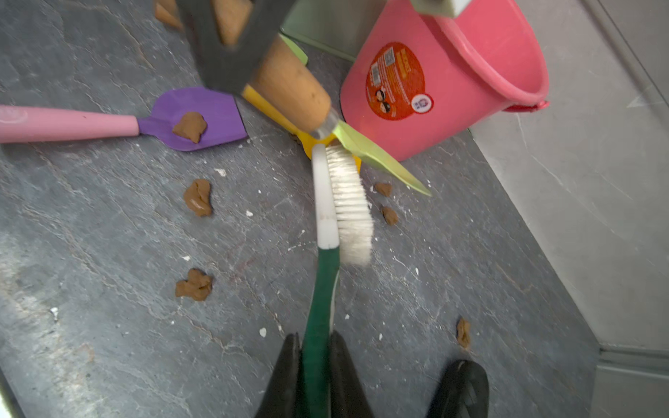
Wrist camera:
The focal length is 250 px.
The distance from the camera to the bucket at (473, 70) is 23 cm.
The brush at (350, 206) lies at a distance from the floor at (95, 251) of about 22 cm.
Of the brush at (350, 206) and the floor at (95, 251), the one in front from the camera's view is the brush.
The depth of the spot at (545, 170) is 53 cm.
